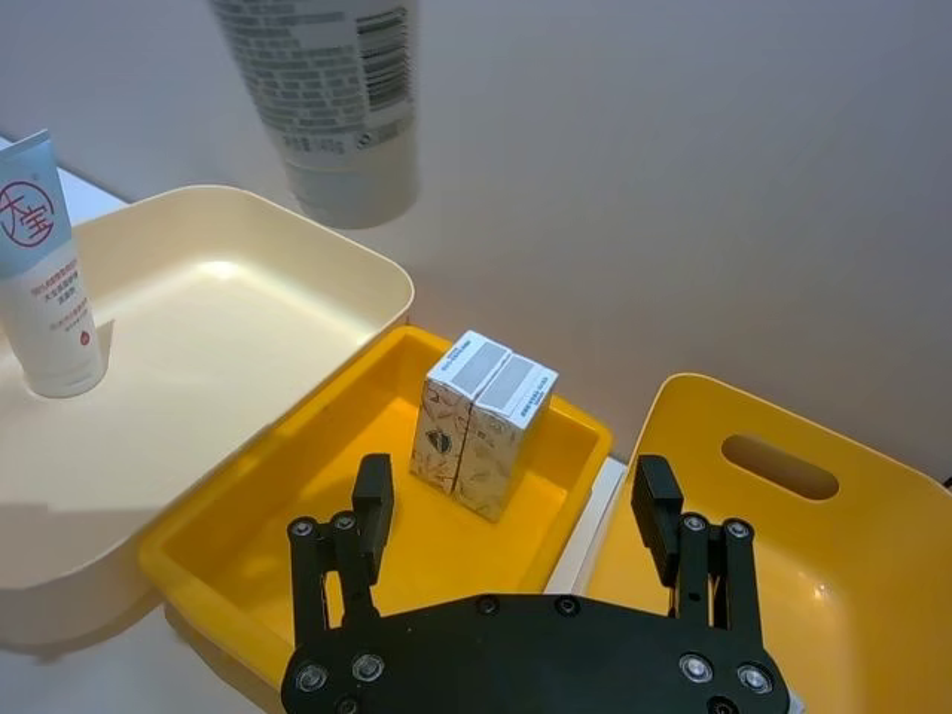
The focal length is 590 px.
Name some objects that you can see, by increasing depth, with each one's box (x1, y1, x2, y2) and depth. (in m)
- yellow plastic tray: [140, 327, 610, 689], 0.338 m
- white squeeze tube: [0, 131, 106, 397], 0.371 m
- yellow plastic tray: [588, 375, 952, 714], 0.410 m
- cream plastic tray: [0, 186, 414, 647], 0.519 m

